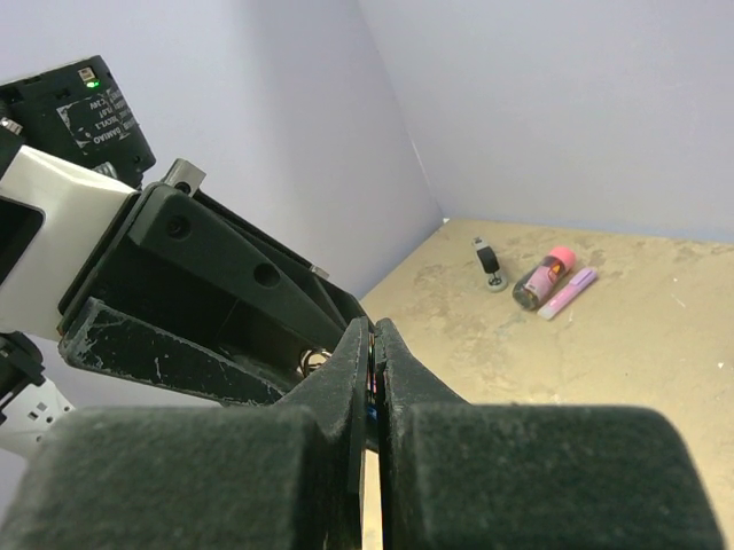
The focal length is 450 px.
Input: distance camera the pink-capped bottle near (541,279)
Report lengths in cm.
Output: 71 cm
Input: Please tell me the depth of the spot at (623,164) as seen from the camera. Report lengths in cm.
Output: 71 cm
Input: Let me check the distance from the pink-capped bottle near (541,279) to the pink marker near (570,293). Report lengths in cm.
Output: 5 cm
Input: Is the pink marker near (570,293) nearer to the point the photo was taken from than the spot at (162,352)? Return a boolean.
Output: False
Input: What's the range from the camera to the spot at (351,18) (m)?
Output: 0.88 m
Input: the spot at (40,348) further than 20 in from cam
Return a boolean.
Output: True
